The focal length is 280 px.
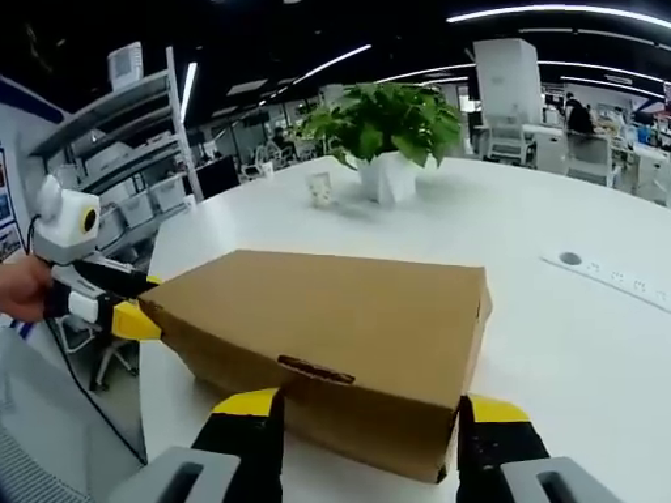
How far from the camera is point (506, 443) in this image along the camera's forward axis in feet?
0.19

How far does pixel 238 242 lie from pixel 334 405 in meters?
0.60

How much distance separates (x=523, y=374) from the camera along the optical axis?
18.9 cm

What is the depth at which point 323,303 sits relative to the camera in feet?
0.52

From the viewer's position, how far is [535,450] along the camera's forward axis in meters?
0.05

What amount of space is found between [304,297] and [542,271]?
334 millimetres

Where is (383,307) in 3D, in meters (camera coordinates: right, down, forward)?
(0.025, 0.030, 0.143)

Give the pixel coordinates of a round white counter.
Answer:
(631,362)

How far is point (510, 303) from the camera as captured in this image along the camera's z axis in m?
0.27

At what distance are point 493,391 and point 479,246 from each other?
0.888 ft

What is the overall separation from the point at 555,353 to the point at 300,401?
0.24 meters

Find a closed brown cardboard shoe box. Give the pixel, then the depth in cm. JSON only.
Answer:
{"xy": [323, 329], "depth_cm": 13.3}

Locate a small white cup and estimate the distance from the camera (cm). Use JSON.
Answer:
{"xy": [319, 188], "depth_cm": 73.7}

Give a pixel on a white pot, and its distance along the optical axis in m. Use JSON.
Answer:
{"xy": [391, 179], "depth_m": 0.638}

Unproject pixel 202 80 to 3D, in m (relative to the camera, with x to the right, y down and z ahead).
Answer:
(-2.588, -3.198, 4.017)

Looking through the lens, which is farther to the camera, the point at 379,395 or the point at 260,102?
the point at 260,102

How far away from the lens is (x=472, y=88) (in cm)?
451.8

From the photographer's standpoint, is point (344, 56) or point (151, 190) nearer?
point (151, 190)

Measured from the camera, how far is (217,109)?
18.181ft

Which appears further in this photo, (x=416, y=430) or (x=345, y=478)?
(x=345, y=478)

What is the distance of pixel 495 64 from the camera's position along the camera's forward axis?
373.3 centimetres
